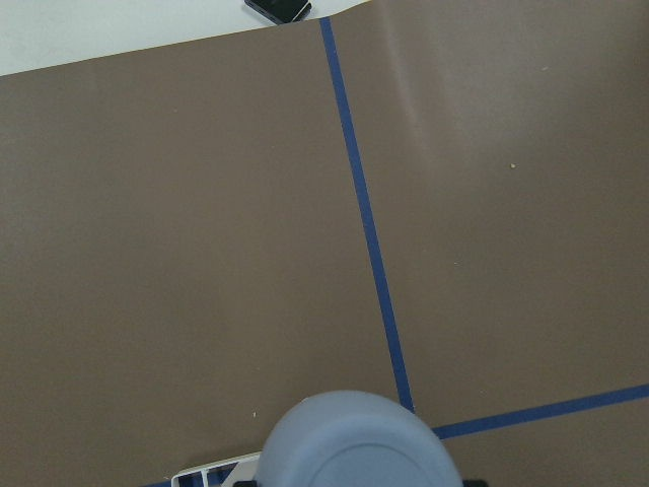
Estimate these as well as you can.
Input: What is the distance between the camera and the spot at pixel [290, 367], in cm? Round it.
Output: Somewhere near 40 cm.
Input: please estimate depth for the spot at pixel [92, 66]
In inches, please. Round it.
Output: Roughly 18 in.
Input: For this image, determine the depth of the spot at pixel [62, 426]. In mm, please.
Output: Roughly 399 mm.
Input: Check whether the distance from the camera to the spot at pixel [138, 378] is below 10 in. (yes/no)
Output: No.
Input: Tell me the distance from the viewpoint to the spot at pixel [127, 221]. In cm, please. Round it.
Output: Around 43 cm.
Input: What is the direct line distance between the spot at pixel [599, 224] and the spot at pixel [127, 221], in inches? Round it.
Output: Somewhere around 17 in.
